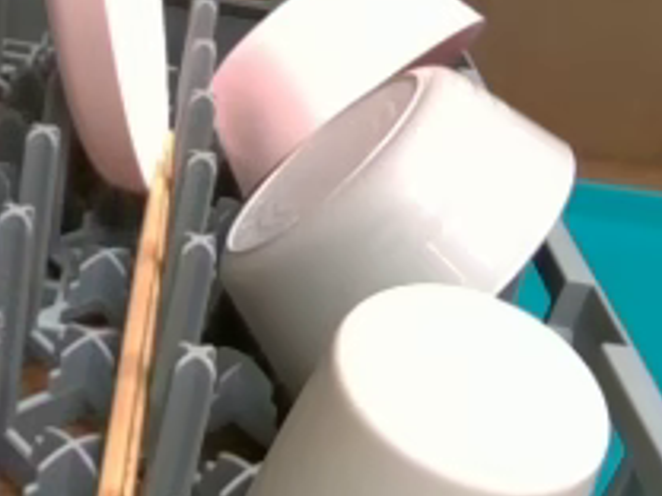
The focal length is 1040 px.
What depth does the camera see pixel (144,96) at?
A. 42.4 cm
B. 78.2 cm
A.
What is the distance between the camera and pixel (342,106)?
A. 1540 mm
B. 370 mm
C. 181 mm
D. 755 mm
B.
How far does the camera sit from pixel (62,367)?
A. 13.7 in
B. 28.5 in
A.
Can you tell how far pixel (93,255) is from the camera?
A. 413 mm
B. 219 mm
A.
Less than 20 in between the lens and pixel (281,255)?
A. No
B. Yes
B.
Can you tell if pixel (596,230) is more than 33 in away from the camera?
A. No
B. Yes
A.
